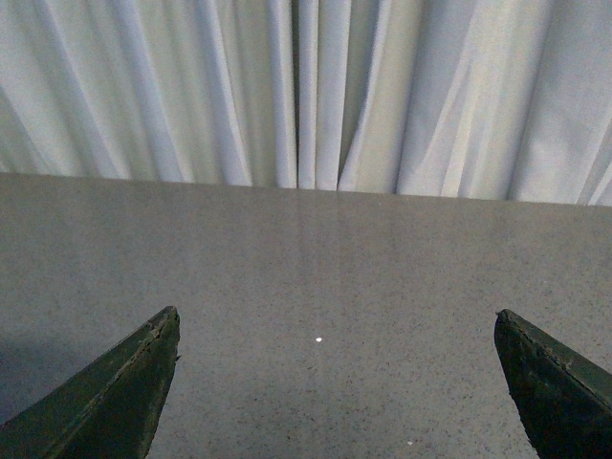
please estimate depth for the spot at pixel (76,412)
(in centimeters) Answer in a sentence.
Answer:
Seen from the camera, the spot at pixel (76,412) lies at a depth of 6.3 cm.
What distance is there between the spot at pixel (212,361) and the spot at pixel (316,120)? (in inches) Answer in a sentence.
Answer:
The Euclidean distance from the spot at pixel (212,361) to the spot at pixel (316,120) measures 15.8 in.
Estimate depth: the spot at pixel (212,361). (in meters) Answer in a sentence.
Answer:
In this image, the depth of the spot at pixel (212,361) is roughly 0.383 m.
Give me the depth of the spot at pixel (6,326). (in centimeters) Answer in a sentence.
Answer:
Looking through the camera, the spot at pixel (6,326) is about 43.1 cm away.
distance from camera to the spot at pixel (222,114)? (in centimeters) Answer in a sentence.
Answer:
The spot at pixel (222,114) is at a depth of 65.7 cm.
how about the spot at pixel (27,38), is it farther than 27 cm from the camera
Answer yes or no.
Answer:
Yes.
